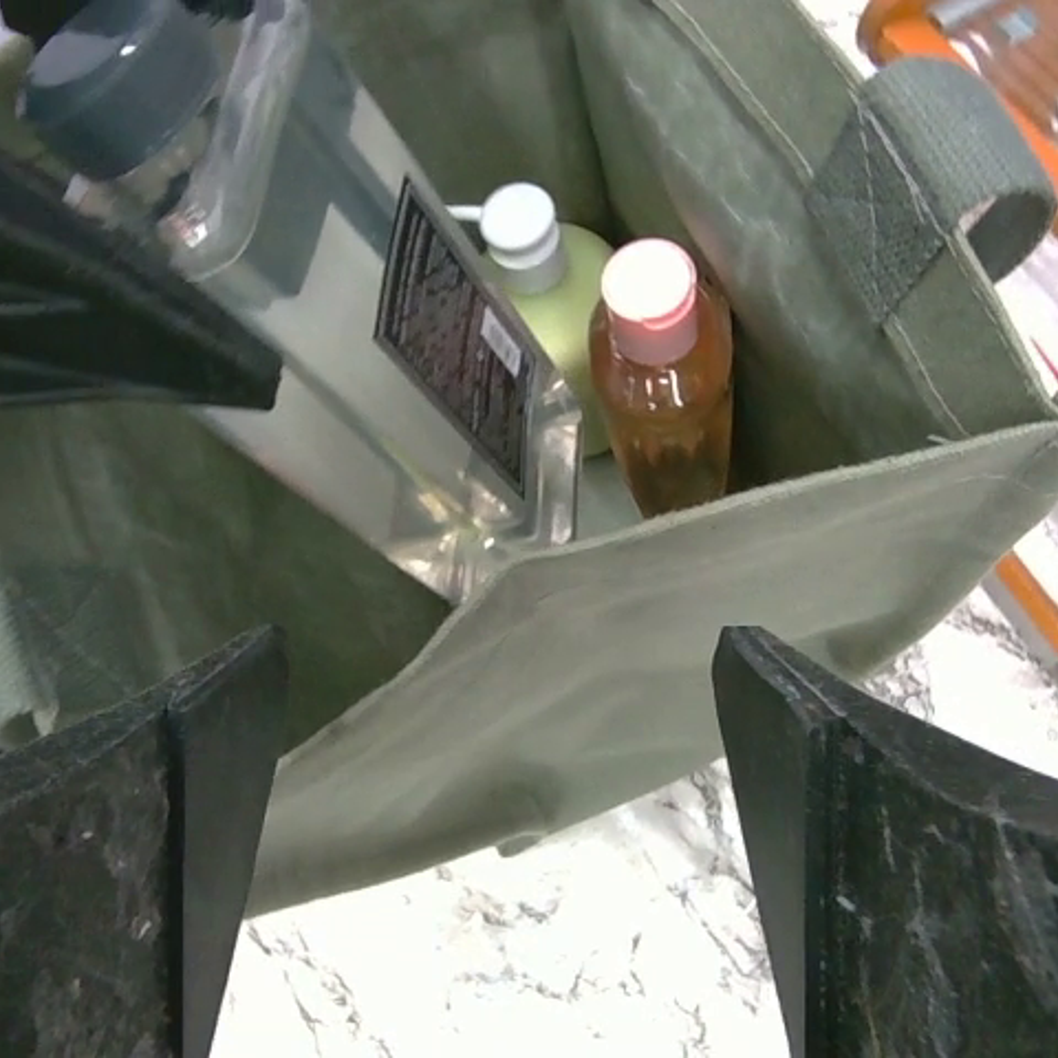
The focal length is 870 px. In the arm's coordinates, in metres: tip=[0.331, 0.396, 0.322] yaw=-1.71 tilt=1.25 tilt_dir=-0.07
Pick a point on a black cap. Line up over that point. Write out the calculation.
Black cap: pixel (128, 71)
Where the gripper would land: (639, 782)
Offset right in the image ≈ -0.053 m
Offset up in the image ≈ 0.087 m
Image right, in the arm's axes = (cos(yaw), sin(yaw)) = (cos(-1.71), sin(-1.71)) = (-0.139, -0.990)
Image up, in the arm's axes = (-sin(yaw), cos(yaw)) = (0.990, -0.139)
Move = offset right × image right + offset up × image up = -0.053 × (-0.139, -0.990) + 0.087 × (0.990, -0.139) = (0.093, 0.040) m
Goal = tip + move = (0.331, 0.396) + (0.093, 0.040) = (0.424, 0.436) m
Length of the move = √(0.093² + 0.040²) = 0.101 m
Already lined up (within 0.02 m)? 0.101 ≥ 0.02, so no
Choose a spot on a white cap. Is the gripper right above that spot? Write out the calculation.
White cap: pixel (521, 230)
Where the gripper would land: (639, 782)
Offset right in the image ≈ -0.023 m
Offset up in the image ≈ 0.195 m
Image right, in the arm's axes = (cos(yaw), sin(yaw)) = (cos(-1.71), sin(-1.71)) = (-0.139, -0.990)
Image up, in the arm's axes = (-sin(yaw), cos(yaw)) = (0.990, -0.139)
Move = offset right × image right + offset up × image up = -0.023 × (-0.139, -0.990) + 0.195 × (0.990, -0.139) = (0.196, -0.004) m
Goal = tip + move = (0.331, 0.396) + (0.196, -0.004) = (0.527, 0.392) m
Length of the move = √(0.196² + (-0.004)²) = 0.196 m
Lined up (within 0.02 m)? 0.196 ≥ 0.02, so no
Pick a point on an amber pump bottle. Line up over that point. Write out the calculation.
Amber pump bottle: pixel (662, 331)
Where the gripper would land: (639, 782)
Offset right in the image ≈ 0.029 m
Offset up in the image ≈ 0.125 m
Image right, in the arm's axes = (cos(yaw), sin(yaw)) = (cos(-1.71), sin(-1.71)) = (-0.139, -0.990)
Image up, in the arm's axes = (-sin(yaw), cos(yaw)) = (0.990, -0.139)
Move = offset right × image right + offset up × image up = 0.029 × (-0.139, -0.990) + 0.125 × (0.990, -0.139) = (0.120, -0.046) m
Goal = tip + move = (0.331, 0.396) + (0.120, -0.046) = (0.451, 0.350) m
Length of the move = √(0.120² + (-0.046)²) = 0.129 m
Already lined up (within 0.02 m)? 0.129 ≥ 0.02, so no
